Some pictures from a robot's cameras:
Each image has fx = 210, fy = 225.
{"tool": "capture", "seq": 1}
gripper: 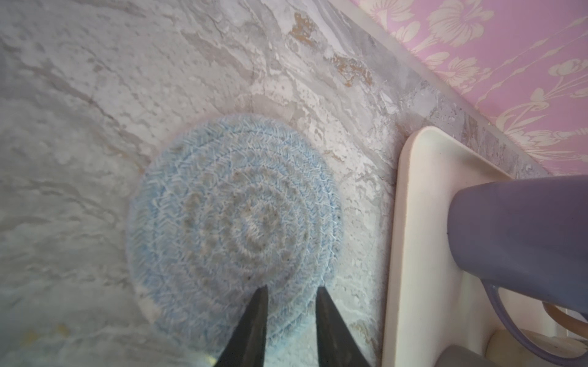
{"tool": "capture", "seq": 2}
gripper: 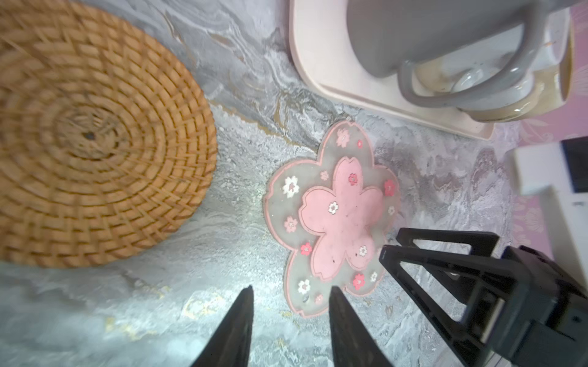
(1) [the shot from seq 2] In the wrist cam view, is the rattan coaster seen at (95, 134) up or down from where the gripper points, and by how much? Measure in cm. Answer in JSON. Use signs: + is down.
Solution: {"down_cm": -6.3}
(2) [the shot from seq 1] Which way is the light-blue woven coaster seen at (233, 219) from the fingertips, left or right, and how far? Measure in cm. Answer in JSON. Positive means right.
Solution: {"right_cm": -2.6}
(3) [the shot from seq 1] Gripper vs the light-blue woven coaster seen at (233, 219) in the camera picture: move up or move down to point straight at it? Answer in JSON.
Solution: {"answer": "up"}
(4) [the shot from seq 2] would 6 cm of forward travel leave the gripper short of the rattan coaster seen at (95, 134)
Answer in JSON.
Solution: {"answer": false}
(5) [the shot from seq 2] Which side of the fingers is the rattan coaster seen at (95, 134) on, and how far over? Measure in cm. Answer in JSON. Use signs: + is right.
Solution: {"right_cm": -8.8}
